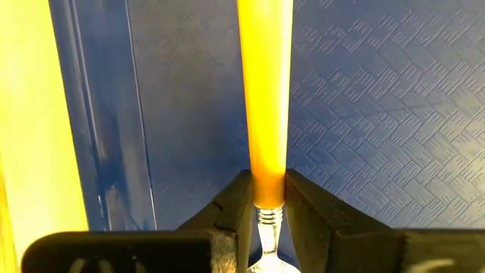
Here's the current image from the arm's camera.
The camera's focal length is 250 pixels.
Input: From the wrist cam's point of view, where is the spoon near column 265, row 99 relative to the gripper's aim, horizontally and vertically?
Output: Shift it 0.4 centimetres left and 3.8 centimetres up.
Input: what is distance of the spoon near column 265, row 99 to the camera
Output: Its depth is about 8.2 centimetres.
